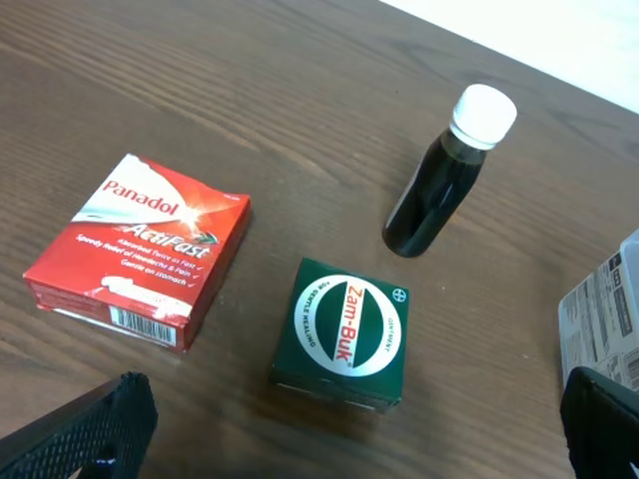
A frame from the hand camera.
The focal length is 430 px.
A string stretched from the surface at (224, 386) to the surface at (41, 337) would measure 0.09 metres.
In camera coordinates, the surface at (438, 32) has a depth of 0.52 metres.
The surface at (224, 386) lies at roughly 0.21 metres from the camera.
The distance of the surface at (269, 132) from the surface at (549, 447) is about 0.27 metres.
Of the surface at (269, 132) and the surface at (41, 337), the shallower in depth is the surface at (41, 337).
